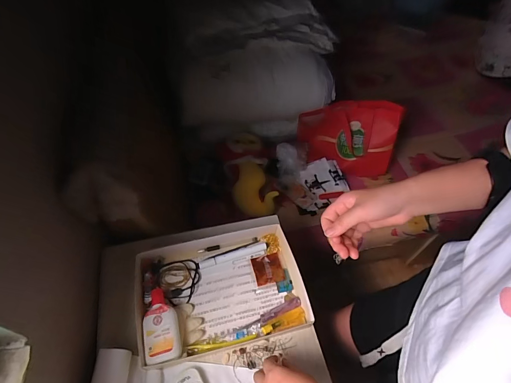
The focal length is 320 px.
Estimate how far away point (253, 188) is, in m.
1.00
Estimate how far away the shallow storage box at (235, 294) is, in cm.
62.9
